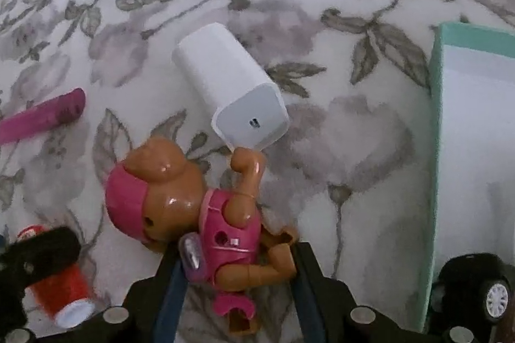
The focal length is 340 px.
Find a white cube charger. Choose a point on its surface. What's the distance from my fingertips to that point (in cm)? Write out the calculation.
Where the fingertips would meet: pixel (237, 257), depth ≈ 12.9 cm
White cube charger: pixel (245, 105), depth ≈ 11.7 cm
Ahead = object depth - fingertip depth = 11.7 - 12.9 = -1.2 cm
Right of the fingertips ≈ 0.3 cm
Down from the fingertips ≈ -5.7 cm
Straight-line distance = sqrt(ahead^2 + right^2 + down^2) = sqrt((-1.2)^2 + 0.3^2 + (-5.7)^2) = 5.8 cm
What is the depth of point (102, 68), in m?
0.198
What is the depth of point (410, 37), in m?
0.147
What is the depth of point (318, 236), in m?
0.127
